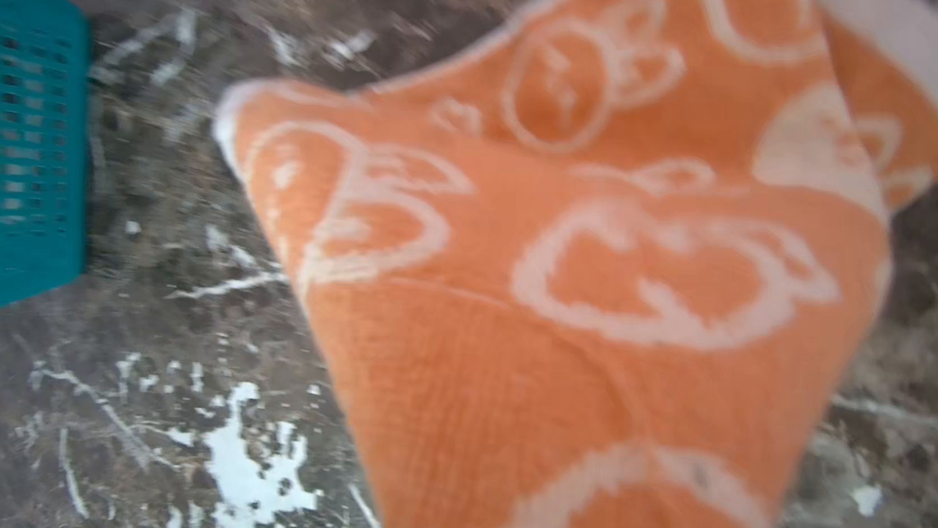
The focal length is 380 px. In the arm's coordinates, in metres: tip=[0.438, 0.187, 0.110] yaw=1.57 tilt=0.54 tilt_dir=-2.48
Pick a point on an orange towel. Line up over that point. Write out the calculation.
Orange towel: pixel (740, 113)
Spot straight below the gripper: (542, 342)
Offset right in the picture ≈ 0.073 m
Offset up in the picture ≈ 0.090 m
Picture right, in the arm's axes = (cos(yaw), sin(yaw)) = (cos(1.57), sin(1.57)) = (0.001, 1.000)
Picture up, in the arm's axes = (-sin(yaw), cos(yaw)) = (-1.000, 0.001)
Move = offset right × picture right + offset up × picture up = 0.073 × (0.001, 1.000) + 0.090 × (-1.000, 0.001) = (-0.090, 0.073) m
Target = tip + move = (0.438, 0.187) + (-0.090, 0.073) = (0.348, 0.260) m
Distance to move = √((-0.090)² + 0.073²) = 0.116 m
Lined up before the move (within 0.02 m)? 0.116 ≥ 0.02, so no
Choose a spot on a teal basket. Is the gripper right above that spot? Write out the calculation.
Teal basket: pixel (36, 74)
Spot straight below the gripper: (542, 342)
Offset right in the picture ≈ -0.332 m
Offset up in the picture ≈ 0.150 m
Picture right, in the arm's axes = (cos(yaw), sin(yaw)) = (cos(1.57), sin(1.57)) = (0.001, 1.000)
Picture up, in the arm's axes = (-sin(yaw), cos(yaw)) = (-1.000, 0.001)
Move = offset right × picture right + offset up × picture up = -0.332 × (0.001, 1.000) + 0.150 × (-1.000, 0.001) = (-0.150, -0.332) m
Target = tip + move = (0.438, 0.187) + (-0.150, -0.332) = (0.288, -0.145) m
Distance to move = √((-0.150)² + (-0.332)²) = 0.364 m
Lined up (within 0.02 m)? 0.364 ≥ 0.02, so no
